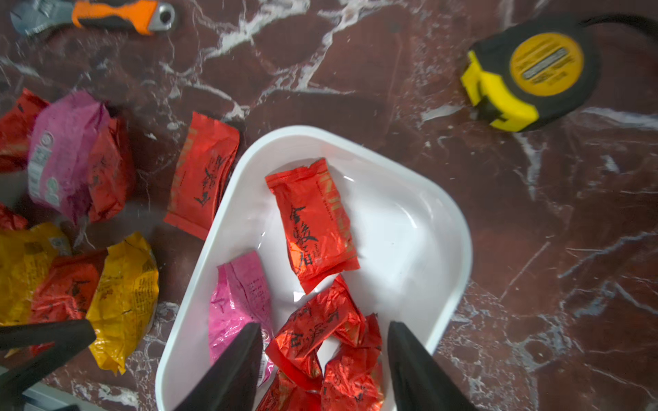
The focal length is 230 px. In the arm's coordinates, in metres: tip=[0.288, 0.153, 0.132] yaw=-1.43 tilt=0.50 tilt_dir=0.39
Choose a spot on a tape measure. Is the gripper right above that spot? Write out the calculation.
Tape measure: pixel (527, 78)
Going straight down, the gripper lands at: (340, 269)
Offset right in the picture ≈ 0.129 m
Offset up in the picture ≈ 0.132 m
Picture right, in the arm's axes = (cos(yaw), sin(yaw)) = (cos(-1.43), sin(-1.43)) = (0.140, -0.990)
Picture up, in the arm's axes = (-sin(yaw), cos(yaw)) = (0.990, 0.140)
Move = offset right × picture right + offset up × picture up = 0.129 × (0.140, -0.990) + 0.132 × (0.990, 0.140) = (0.149, -0.109) m
New position = tip + move = (0.288, 0.153) + (0.149, -0.109) = (0.437, 0.044) m
Length of the move = √(0.149² + (-0.109)²) = 0.185 m
Lined up (within 0.02 m)? 0.185 ≥ 0.02, so no
